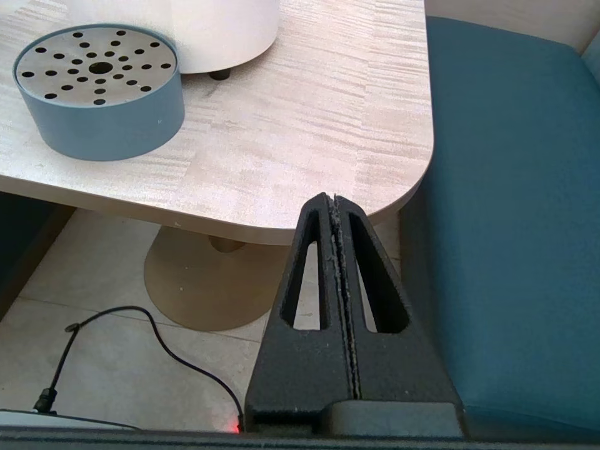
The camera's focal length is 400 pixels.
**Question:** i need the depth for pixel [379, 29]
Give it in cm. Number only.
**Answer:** 50.5

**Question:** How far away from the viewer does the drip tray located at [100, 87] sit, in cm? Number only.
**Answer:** 28.7

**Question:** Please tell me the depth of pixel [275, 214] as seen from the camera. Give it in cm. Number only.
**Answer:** 29.2

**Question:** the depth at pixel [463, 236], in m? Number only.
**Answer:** 0.691

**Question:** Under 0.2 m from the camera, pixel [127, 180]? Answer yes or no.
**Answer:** No

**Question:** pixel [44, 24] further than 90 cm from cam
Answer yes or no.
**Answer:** No

